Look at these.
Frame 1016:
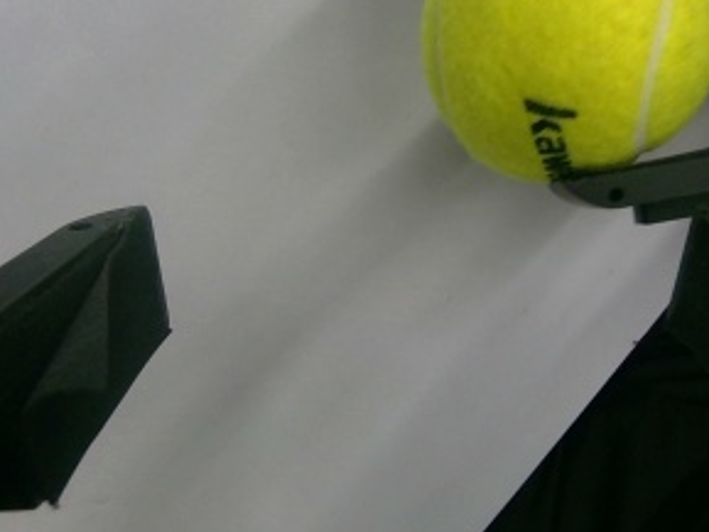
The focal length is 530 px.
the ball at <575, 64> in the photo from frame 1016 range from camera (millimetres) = 100
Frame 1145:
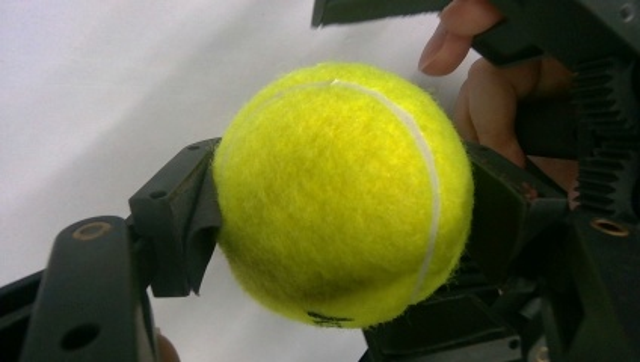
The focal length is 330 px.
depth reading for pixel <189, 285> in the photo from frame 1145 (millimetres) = 72
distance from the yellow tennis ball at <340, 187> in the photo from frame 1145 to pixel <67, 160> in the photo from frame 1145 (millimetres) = 131
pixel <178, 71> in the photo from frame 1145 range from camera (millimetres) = 145
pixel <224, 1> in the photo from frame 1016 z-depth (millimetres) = 173
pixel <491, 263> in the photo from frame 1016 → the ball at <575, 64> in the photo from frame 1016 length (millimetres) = 100
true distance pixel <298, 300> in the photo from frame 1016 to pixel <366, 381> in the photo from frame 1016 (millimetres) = 38
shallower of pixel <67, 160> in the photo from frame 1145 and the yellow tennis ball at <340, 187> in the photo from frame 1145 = yellow tennis ball at <340, 187> in the photo from frame 1145
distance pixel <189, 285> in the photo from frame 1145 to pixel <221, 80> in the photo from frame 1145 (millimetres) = 107
